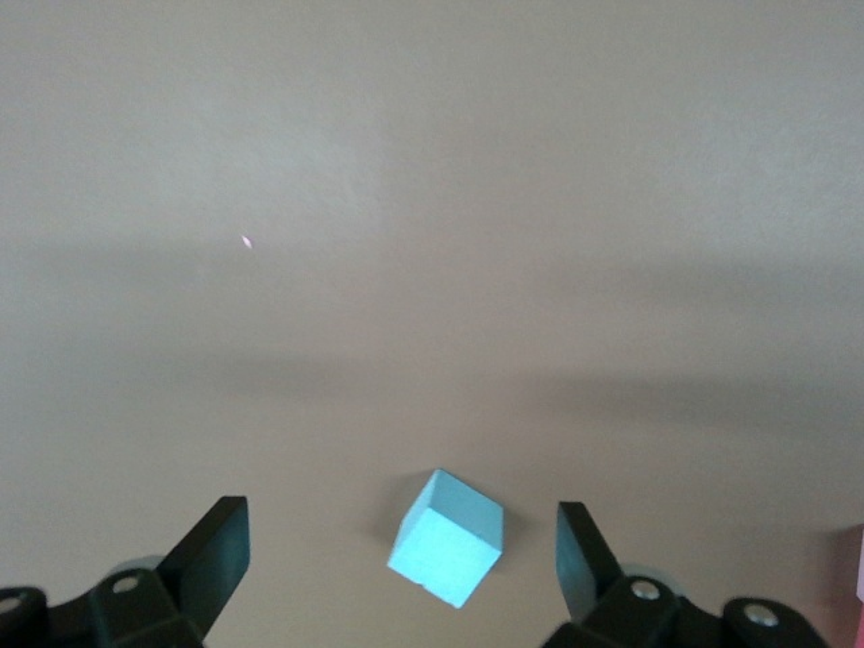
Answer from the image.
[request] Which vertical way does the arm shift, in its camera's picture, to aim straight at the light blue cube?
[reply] Down
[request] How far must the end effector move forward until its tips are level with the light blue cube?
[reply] Roughly 0.190 meters
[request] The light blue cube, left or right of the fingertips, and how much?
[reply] Right by 0.019 meters
